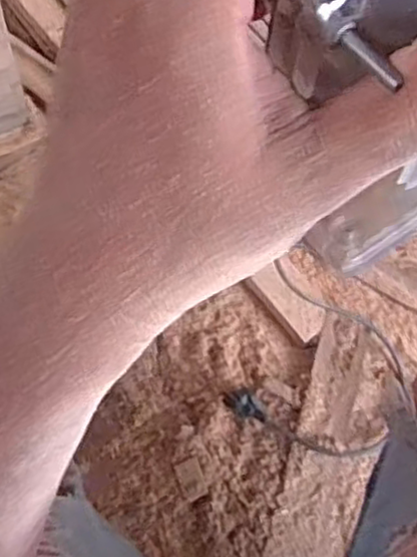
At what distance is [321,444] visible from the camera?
958 mm

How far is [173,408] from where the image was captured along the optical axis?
3.273 feet

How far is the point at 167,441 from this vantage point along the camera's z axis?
0.98 m

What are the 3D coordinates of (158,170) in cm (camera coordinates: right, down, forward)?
(-1.2, -2.6, 16.9)

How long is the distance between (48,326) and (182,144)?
0.07m

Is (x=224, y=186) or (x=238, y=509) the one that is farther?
(x=238, y=509)

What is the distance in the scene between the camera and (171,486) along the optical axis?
963 mm

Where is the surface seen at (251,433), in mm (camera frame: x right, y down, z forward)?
(58, 199, 977)

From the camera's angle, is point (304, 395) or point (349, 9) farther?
point (304, 395)

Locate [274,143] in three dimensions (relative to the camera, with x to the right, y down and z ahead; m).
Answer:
(0.016, -0.033, 0.170)

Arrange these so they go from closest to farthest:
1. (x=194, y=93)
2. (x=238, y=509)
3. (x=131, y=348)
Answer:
(x=194, y=93)
(x=131, y=348)
(x=238, y=509)

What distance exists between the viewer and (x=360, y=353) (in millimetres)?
1015

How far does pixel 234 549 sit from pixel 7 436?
764mm

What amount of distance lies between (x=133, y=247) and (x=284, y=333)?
0.86 meters

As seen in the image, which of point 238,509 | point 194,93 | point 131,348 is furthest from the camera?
point 238,509

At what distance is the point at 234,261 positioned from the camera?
0.18 m

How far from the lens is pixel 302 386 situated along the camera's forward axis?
99.5cm

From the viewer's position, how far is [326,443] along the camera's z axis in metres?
0.96

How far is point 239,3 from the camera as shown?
159 mm

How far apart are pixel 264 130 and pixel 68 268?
6.2 centimetres

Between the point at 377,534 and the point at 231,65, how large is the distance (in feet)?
1.91

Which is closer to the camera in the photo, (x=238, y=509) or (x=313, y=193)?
(x=313, y=193)

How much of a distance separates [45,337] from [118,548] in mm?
549
